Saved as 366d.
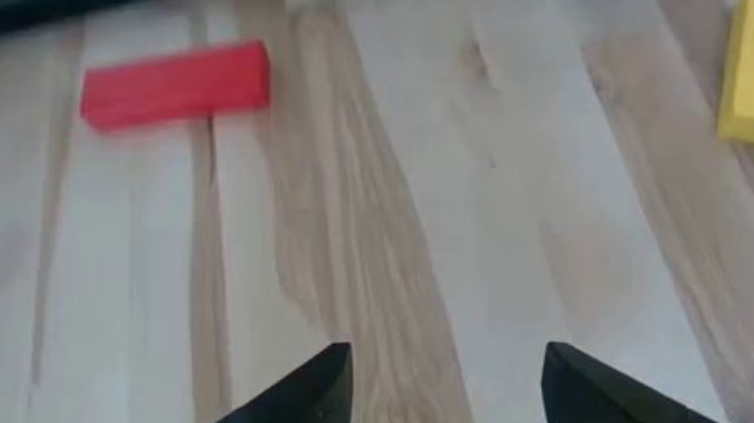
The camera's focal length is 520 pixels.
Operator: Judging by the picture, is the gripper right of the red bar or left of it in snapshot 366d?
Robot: right
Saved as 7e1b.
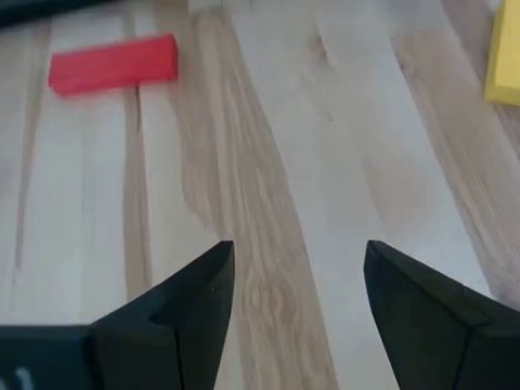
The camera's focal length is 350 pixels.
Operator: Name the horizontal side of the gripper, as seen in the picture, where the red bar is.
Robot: left
